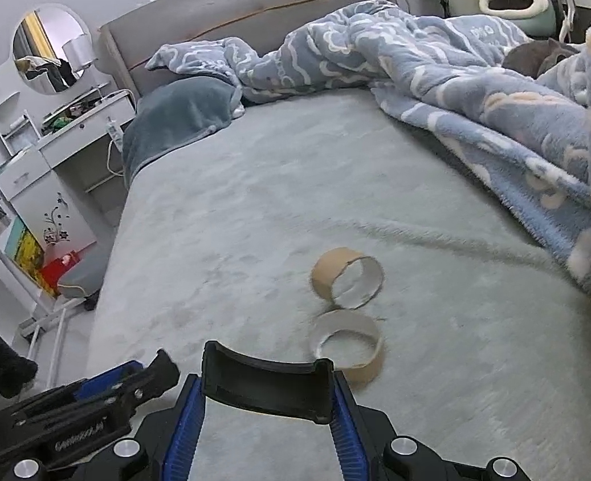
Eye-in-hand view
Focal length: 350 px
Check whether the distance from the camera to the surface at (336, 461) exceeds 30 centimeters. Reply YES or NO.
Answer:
NO
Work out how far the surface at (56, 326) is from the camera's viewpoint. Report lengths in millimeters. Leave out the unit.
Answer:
1173
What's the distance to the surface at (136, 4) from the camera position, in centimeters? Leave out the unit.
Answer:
139.9
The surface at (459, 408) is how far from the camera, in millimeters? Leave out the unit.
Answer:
167
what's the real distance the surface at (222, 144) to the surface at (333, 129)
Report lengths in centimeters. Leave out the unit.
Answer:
28.2
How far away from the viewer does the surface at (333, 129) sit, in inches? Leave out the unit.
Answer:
24.5
